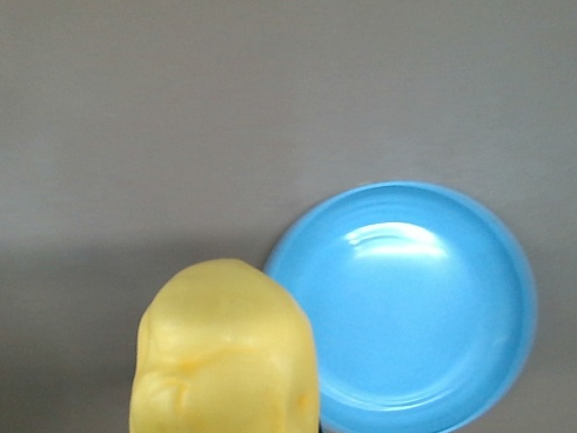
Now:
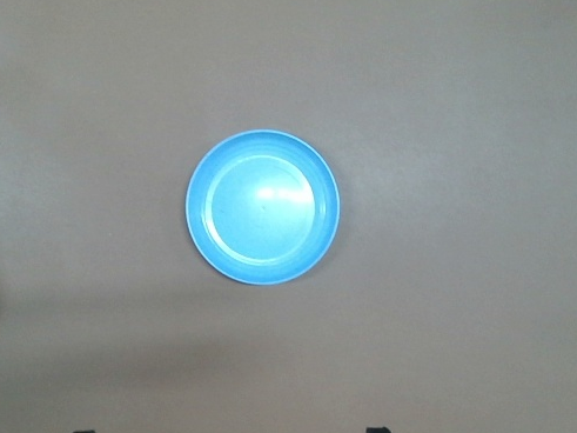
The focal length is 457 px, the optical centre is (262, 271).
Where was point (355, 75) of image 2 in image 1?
[557, 83]
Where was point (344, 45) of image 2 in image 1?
[540, 29]
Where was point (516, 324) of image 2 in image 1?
out of view
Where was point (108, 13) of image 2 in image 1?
out of view
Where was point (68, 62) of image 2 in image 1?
[65, 70]
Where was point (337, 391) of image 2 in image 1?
out of view
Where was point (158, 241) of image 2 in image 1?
hidden
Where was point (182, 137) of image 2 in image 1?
[250, 191]
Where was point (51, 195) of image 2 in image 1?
[39, 283]
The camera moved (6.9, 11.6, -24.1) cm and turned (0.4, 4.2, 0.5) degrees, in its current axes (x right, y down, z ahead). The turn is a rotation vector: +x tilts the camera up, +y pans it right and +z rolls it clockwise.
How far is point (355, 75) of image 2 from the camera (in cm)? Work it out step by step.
Match in image 1: (557, 83)
Lens distortion: small
Corrected for the turn = (557, 83) rotated by (-0.4, -4.2, -0.5) degrees = (509, 92)
Shift in x = 509 - 355 = 154 px
Pixels from centre = 509 - 262 = 247 px
Depth = (focal length * move right - pixels from centre * move ahead) / shift = (457 * 6.9 - 247 * (-24.1)) / 154 = (3153.3 - (-5952.7)) / 154 = 9106 / 154 = 59.1 cm
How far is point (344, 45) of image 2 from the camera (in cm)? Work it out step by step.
Match in image 1: (540, 29)
Lens distortion: small
Corrected for the turn = (540, 29) rotated by (-0.4, -4.2, -0.5) degrees = (493, 40)
Shift in x = 493 - 344 = 149 px
Pixels from centre = 493 - 262 = 231 px
Depth = (focal length * move right - pixels from centre * move ahead) / shift = (457 * 6.9 - 231 * (-24.1)) / 149 = (3153.3 - (-5567.1)) / 149 = 8720.4 / 149 = 58.5 cm
